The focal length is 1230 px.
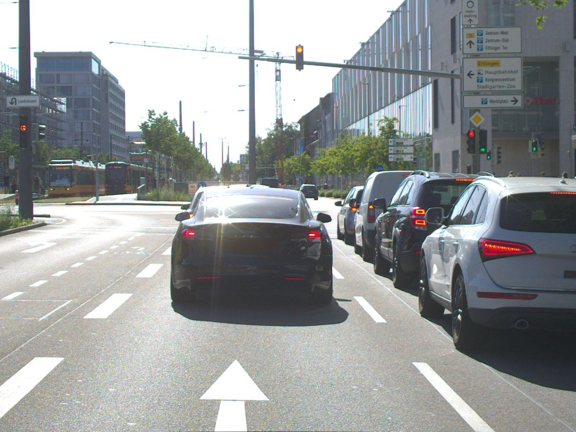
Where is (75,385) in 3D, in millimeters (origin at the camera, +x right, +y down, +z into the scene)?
(-1559, 1240, 9046)

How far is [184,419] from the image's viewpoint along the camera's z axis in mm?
7801

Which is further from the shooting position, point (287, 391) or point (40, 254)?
point (40, 254)

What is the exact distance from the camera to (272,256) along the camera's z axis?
1440cm

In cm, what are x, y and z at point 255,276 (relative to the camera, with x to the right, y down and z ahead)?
(-37, 69, 1424)

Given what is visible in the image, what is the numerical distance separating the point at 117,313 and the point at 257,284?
5.40ft

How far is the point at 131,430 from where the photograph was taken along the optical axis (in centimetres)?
749

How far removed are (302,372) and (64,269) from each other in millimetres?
11217

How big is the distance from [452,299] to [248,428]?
5313 millimetres

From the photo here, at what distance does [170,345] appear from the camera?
37.0 feet

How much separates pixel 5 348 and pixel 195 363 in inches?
74.7

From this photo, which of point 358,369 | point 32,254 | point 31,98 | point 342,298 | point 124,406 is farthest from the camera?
point 31,98

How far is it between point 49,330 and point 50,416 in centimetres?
444

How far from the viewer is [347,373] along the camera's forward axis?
392 inches

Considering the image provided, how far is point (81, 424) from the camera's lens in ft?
25.0

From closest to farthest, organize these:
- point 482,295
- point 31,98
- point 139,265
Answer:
point 482,295 → point 139,265 → point 31,98

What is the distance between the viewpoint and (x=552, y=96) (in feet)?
251

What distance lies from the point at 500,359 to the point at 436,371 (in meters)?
1.14

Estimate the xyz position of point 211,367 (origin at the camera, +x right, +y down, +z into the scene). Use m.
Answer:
(-0.62, 1.23, 10.08)

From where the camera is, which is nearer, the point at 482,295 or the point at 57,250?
the point at 482,295

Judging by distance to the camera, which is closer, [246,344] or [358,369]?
[358,369]

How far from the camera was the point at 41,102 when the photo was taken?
1641 inches

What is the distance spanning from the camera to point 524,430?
25.2 feet
